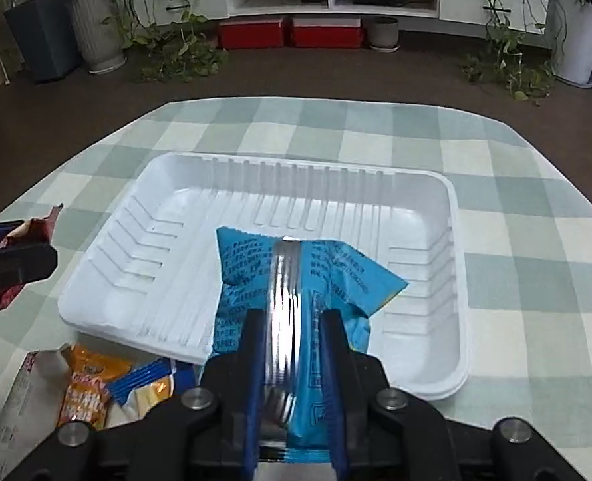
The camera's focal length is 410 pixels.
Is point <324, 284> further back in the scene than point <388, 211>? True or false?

false

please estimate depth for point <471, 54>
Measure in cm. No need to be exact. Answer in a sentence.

Its depth is about 177 cm.

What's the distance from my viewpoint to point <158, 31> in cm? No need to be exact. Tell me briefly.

Close to 179 cm.

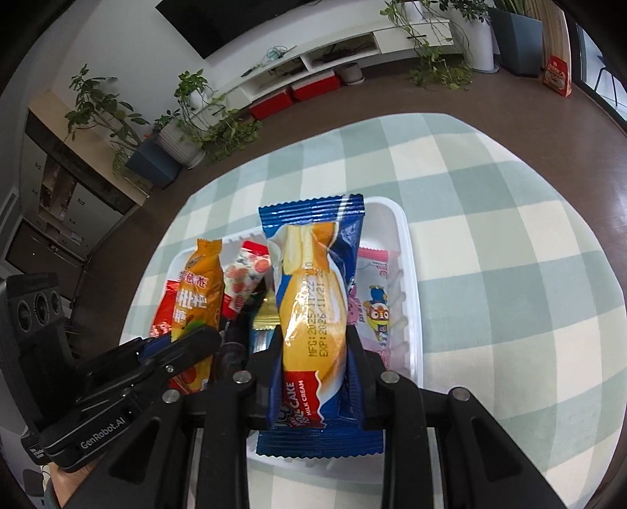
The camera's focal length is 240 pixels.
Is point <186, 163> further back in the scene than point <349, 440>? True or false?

true

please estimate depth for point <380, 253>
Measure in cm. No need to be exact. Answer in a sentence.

Its depth is about 19 cm.

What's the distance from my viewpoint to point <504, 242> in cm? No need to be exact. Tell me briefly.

Close to 15 cm.

